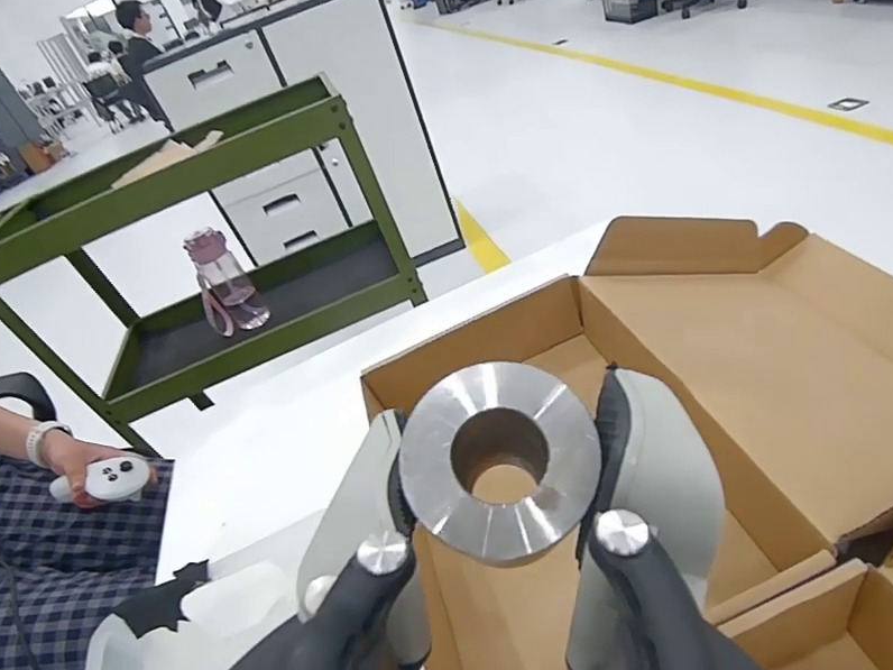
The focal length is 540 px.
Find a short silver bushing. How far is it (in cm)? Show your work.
Location: (497, 397)
Opposite edges: (429, 531), (570, 390)
Span in pixels = √((570 − 429)² + (531 − 390)²) = 199 px
Actual span ≈ 4.0 cm
Depth = focal length × actual span / span in pixels = 540 × 4.0 / 199 = 10.9 cm
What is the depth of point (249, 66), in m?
1.510
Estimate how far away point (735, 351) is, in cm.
38.9
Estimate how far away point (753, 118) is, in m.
2.234
